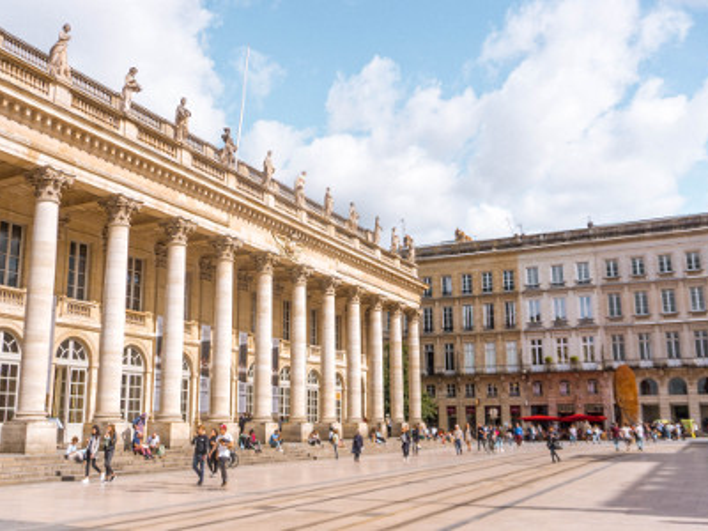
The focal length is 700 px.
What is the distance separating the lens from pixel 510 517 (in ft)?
38.5

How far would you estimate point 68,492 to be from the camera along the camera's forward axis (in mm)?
15253

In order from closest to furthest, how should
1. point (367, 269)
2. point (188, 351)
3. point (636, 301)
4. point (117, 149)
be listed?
1. point (117, 149)
2. point (188, 351)
3. point (367, 269)
4. point (636, 301)

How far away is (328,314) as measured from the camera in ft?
122

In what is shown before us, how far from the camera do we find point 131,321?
28047mm

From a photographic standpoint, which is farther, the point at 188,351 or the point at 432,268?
the point at 432,268

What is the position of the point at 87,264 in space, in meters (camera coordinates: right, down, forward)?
(-10.27, -0.03, 26.78)

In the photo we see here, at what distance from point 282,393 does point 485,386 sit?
28.2 meters

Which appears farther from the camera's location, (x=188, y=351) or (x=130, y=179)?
(x=188, y=351)

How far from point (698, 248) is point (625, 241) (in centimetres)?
544

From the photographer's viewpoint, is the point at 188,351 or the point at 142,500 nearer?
the point at 142,500

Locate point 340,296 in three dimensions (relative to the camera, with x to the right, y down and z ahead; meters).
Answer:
(-0.84, 1.93, 43.81)

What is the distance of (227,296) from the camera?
1129 inches

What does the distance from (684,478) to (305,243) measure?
68.1ft

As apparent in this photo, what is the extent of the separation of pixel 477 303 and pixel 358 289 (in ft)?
85.0

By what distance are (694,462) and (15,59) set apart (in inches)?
1031

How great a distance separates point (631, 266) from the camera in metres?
59.7

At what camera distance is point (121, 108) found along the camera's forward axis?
79.4ft

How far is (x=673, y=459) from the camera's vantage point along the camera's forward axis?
28.2 metres

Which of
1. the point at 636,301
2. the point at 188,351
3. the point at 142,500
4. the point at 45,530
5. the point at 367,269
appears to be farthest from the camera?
the point at 636,301

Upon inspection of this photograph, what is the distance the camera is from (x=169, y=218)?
25.9m

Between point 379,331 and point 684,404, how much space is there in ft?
93.0

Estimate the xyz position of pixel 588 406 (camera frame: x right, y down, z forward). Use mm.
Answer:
(19160, 11518, 58228)
